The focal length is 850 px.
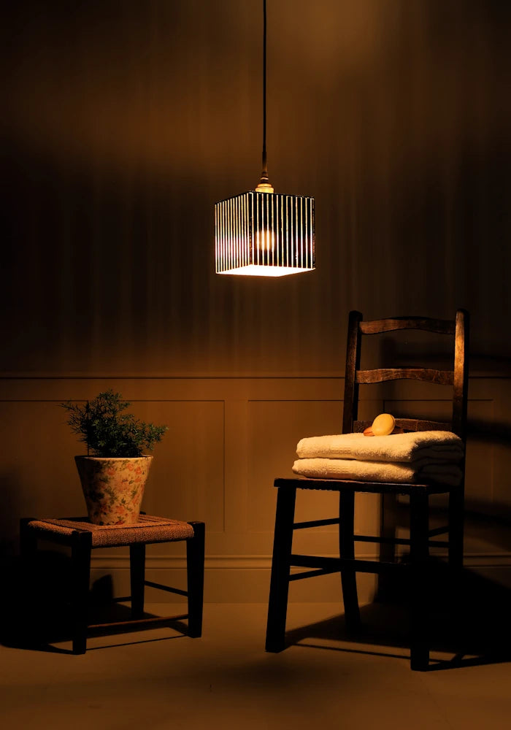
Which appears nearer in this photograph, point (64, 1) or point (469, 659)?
point (469, 659)

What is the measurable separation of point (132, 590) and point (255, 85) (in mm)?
1887

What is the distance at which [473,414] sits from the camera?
318 cm

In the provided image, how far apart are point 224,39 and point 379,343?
4.21 feet

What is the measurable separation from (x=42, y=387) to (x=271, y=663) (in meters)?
1.31

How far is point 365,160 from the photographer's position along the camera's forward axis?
3.20m

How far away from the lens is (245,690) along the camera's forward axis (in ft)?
7.06

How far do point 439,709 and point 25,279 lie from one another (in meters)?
2.02

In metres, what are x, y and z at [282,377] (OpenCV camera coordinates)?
(0.10, 0.05, 3.15)

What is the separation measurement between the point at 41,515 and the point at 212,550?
24.9 inches

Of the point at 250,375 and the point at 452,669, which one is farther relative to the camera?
the point at 250,375

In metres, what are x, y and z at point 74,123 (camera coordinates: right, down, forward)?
(-0.67, -0.89, 3.14)

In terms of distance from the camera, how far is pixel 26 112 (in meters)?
3.13

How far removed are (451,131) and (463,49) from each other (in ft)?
1.04

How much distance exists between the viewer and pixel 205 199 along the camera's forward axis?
3.16m

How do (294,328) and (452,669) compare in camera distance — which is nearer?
(452,669)

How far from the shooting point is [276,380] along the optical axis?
3150 millimetres

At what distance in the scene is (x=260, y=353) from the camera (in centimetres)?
315

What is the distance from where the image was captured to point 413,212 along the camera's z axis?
321 centimetres

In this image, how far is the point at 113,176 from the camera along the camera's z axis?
314 centimetres

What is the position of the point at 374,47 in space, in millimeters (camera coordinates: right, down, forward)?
(449, -1204, 3209)
